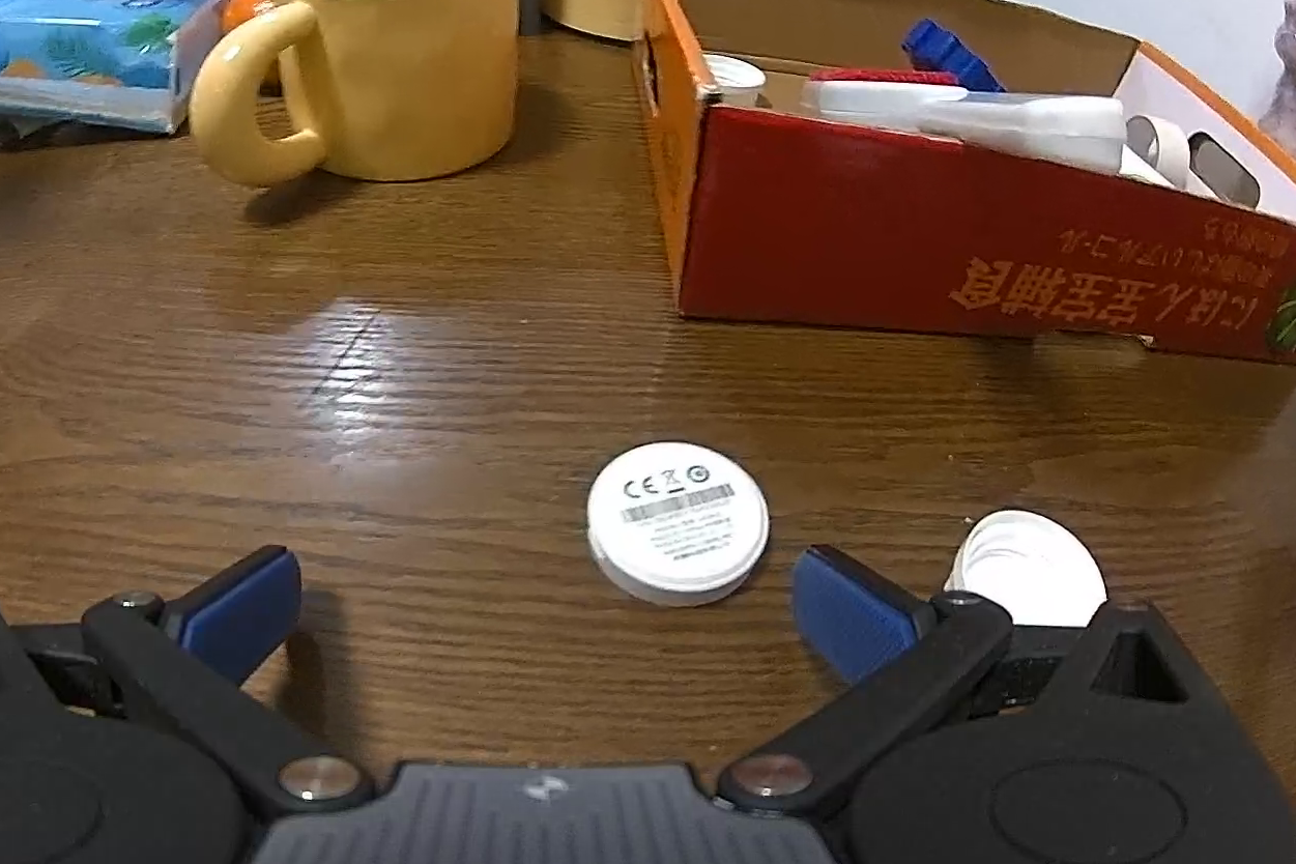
If a claw at its widest opening fit the white bottle cap at (675, 519) with no room to spare, could it pick up the yellow mug?
Answer:
No.
Would a small pan to the left move the yellow mug closer to the edge of the picture?
Answer:
No.
Would the yellow mug be left of centre in a horizontally flipped copy of this image?
Answer:
No.
Should the robot plan a wider path for the yellow mug than for the white bottle cap at (675, 519)?
Answer:
Yes.
